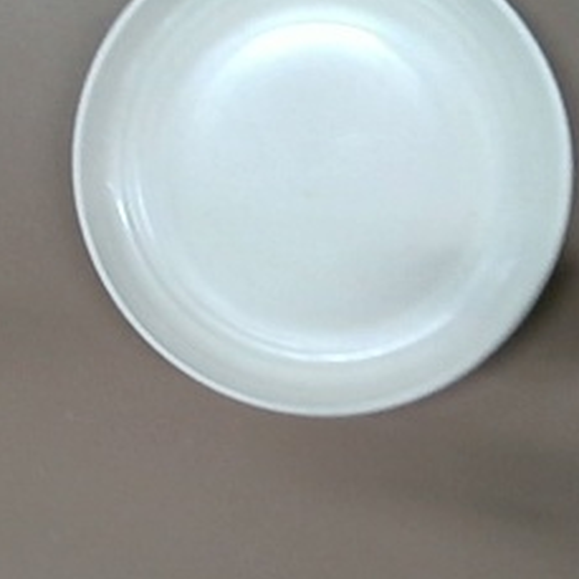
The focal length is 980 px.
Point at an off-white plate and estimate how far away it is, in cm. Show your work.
Location: (324, 170)
Edges: (74, 166), (570, 166)
Apparent size = 570 - 74 = 496 px
Physical size: about 19.7 cm
Depth = focal length * physical size / apparent size = 980 * 19.7 / 496 = 38.9 cm
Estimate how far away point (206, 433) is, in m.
0.452
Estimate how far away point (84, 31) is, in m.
0.424
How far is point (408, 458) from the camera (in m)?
0.431
